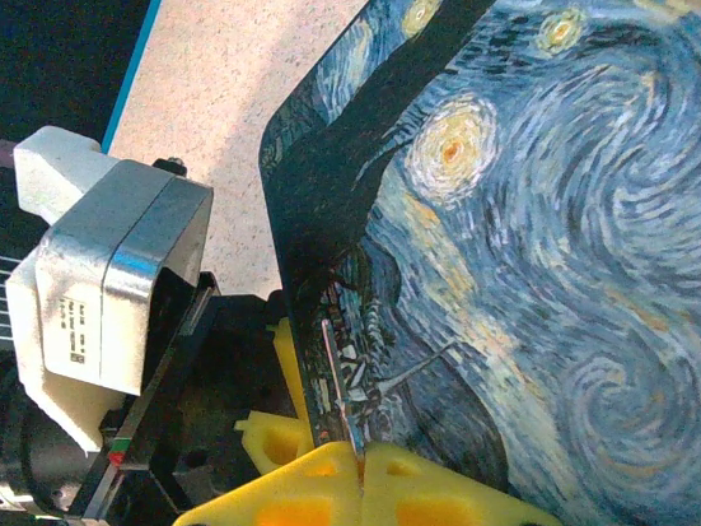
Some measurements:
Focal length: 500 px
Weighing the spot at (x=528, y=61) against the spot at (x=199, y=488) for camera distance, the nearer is the spot at (x=528, y=61).
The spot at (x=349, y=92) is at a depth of 14 cm.
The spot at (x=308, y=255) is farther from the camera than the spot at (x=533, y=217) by 4 cm.
